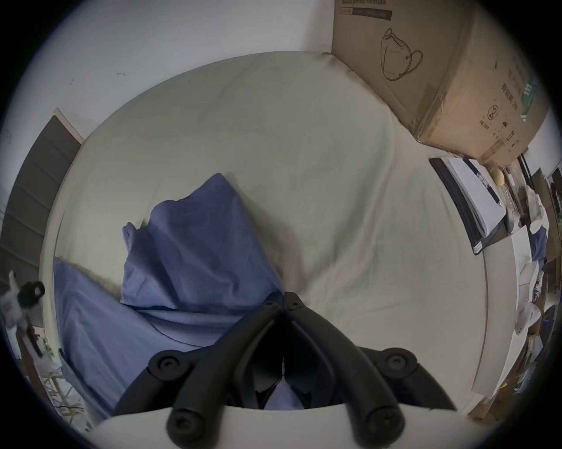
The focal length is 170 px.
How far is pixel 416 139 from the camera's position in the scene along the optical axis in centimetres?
20.0

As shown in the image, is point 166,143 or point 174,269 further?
point 166,143

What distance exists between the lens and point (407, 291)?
12.4cm

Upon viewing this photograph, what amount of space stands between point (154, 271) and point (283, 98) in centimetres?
31.7

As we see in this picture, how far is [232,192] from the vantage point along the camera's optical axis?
0.164 meters

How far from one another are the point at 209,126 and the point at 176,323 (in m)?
0.266

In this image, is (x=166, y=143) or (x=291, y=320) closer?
(x=291, y=320)

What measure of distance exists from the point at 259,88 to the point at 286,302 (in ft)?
1.189

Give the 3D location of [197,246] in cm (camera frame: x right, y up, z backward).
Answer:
(-8.1, -2.1, -14.8)

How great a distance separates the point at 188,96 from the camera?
0.276 meters

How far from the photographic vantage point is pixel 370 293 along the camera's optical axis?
127mm

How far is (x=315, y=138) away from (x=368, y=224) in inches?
4.97

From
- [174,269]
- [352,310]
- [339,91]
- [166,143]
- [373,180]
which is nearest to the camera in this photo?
[352,310]

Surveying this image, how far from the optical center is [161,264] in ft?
0.475

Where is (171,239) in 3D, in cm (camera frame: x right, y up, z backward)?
(-11.4, -1.6, -14.9)

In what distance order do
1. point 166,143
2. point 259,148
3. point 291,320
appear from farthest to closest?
point 166,143, point 259,148, point 291,320

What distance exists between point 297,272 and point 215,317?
85mm

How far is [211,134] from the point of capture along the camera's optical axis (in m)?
0.206

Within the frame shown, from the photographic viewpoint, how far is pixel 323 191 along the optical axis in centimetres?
16.3

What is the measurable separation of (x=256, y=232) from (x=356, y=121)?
0.223 metres

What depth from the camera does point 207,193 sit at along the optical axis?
0.167 metres

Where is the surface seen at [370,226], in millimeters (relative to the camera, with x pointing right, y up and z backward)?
(88, -2, -148)
